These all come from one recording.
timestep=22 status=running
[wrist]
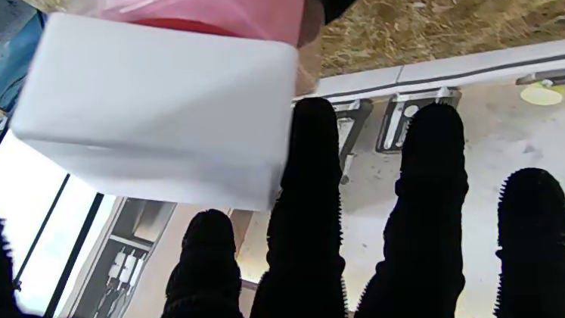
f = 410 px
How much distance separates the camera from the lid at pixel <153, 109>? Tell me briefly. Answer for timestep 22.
About 9.2 cm from the camera.
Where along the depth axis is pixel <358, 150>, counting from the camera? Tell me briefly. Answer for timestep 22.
It's roughly 59.9 cm from the lens.
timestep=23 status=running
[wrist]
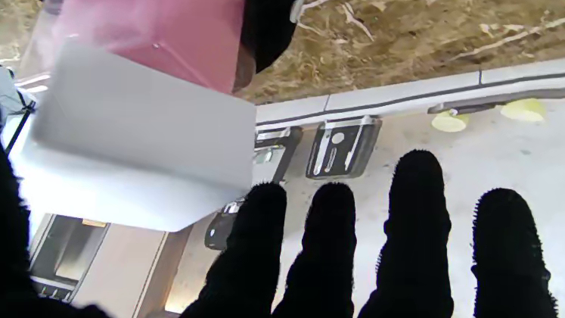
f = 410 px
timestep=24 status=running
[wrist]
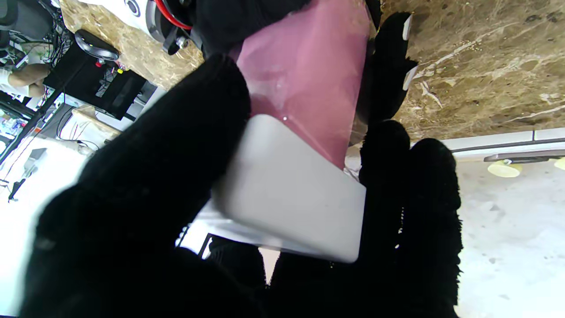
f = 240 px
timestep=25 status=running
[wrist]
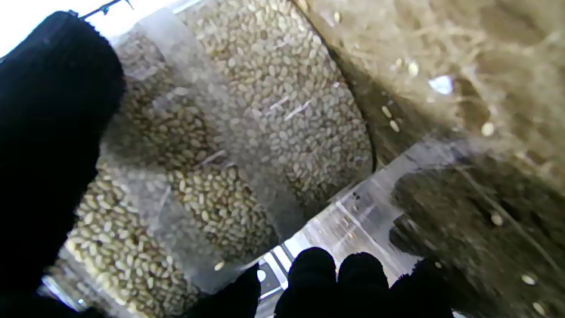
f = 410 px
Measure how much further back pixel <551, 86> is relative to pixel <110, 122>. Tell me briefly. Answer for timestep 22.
By about 36.7 cm.
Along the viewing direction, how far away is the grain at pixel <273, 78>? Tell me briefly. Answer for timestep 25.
Roughly 10.0 cm from the viewpoint.
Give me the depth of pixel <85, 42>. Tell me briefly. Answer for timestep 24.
Maybe 60.2 cm.
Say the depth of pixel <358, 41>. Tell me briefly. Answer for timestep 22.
56.4 cm or so.
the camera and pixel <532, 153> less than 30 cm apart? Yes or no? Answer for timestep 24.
No.
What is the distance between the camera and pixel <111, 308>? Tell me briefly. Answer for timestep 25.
Somewhere near 9.9 cm.
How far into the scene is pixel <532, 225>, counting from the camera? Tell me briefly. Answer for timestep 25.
About 7.5 cm.
